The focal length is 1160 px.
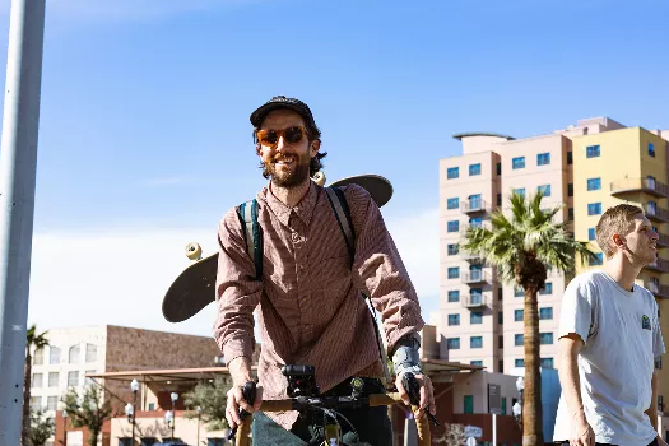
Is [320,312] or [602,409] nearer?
[320,312]

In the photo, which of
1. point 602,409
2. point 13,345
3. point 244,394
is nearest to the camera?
point 244,394

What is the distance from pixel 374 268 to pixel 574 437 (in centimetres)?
195

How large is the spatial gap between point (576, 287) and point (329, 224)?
2.00 m

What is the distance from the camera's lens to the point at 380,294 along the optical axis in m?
3.82

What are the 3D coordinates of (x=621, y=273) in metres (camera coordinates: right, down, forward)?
(1.42, 0.25, 5.76)

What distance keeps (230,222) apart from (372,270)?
0.58 m

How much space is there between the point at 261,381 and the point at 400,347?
0.65 meters

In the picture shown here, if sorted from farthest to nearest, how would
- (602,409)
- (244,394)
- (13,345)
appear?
(13,345) → (602,409) → (244,394)

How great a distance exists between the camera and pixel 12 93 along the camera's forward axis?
23.4ft

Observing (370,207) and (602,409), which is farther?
(602,409)

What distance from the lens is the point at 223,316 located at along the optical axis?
12.9ft

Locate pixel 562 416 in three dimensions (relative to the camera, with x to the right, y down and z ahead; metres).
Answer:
(1.10, 0.93, 5.56)

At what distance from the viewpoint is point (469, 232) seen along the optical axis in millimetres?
36077

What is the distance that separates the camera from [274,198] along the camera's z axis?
413cm

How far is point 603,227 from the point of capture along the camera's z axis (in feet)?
19.4

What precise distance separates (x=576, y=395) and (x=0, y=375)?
334 cm

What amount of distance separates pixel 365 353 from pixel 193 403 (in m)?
74.0

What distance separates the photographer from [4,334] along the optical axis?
22.2ft

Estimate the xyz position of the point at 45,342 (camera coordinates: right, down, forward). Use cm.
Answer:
(-1807, 744, 7183)

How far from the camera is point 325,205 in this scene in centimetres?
408

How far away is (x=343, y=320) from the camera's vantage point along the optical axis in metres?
3.99

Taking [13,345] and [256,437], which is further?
[13,345]
